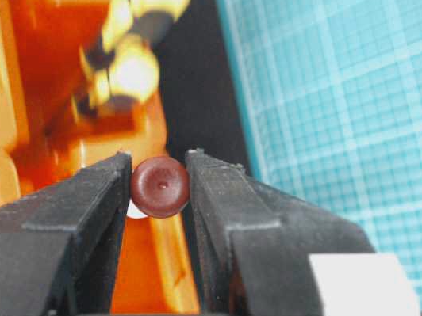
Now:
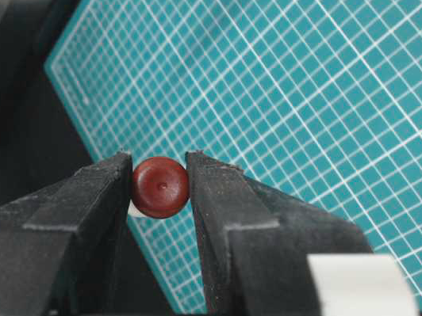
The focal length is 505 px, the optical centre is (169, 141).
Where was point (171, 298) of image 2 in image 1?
[259, 175]
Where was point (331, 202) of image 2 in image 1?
out of view
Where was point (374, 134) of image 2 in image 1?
out of view
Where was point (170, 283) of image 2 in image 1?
[265, 161]
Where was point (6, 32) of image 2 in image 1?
out of view
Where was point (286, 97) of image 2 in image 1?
out of view
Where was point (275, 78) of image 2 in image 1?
out of view
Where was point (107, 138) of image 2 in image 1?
[248, 12]
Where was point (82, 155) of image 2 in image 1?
[210, 21]
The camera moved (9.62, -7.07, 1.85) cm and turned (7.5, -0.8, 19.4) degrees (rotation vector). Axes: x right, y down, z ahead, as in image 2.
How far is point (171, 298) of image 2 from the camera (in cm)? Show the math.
In image 1: (259, 175)
Lens distortion: small
Without the rotation = (259, 175) rotated by (-7.5, 0.8, -19.4) degrees = (285, 207)
Parallax in x = 285 - 171 = 114 px
Pixels from centre = 285 - 169 = 116 px
Depth = (focal length * move right - pixels from centre * move ahead) / parallax = (505 * 9.62 - 116 * 1.85) / 114 = (4858.1 - 214.6) / 114 = 4643.5 / 114 = 40.7 cm
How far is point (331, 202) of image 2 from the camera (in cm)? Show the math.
In image 1: out of view, so can't triangulate
Depth ≈ 29.3 cm
